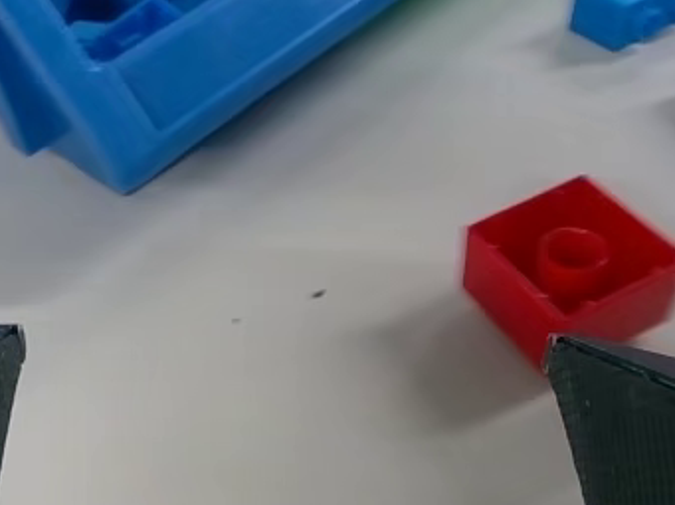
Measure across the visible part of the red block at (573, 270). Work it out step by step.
Actual span ≈ 3.7 cm
Edge pixels: (487, 314), (653, 231)
Apparent span = √((653 − 487)² + (314 − 231)²) = 186 px
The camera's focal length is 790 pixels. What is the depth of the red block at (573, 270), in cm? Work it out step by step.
Depth = focal length × actual span ÷ apparent span = 790 × 3.7 ÷ 186 = 15.7 cm
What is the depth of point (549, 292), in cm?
16.3
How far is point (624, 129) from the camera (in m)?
0.215
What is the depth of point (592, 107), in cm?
22.3
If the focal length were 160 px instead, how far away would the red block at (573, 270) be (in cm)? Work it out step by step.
Depth = focal length × actual span ÷ apparent span = 160 × 3.7 ÷ 186 = 3.2 cm
